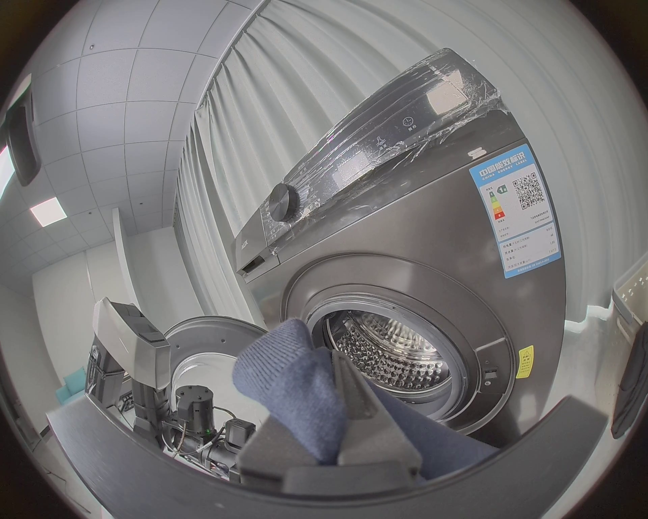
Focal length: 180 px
* **distance camera to the spot at (272,143):** 94.2 centimetres.
* **the spot at (400,199) to the spot at (239,203) dist:** 137.4 centimetres.
* **the spot at (239,203) camera depth:** 126.0 centimetres.
* **true distance the spot at (272,143) to the spot at (174,290):** 405.6 centimetres.
* **measured depth of the spot at (390,286):** 21.5 centimetres.
* **depth to the spot at (450,146):** 12.1 centimetres.
* **line length the spot at (294,140) to the spot at (390,286):** 98.0 centimetres.
* **the spot at (400,199) vs the spot at (174,290) nearer camera:** The spot at (400,199).
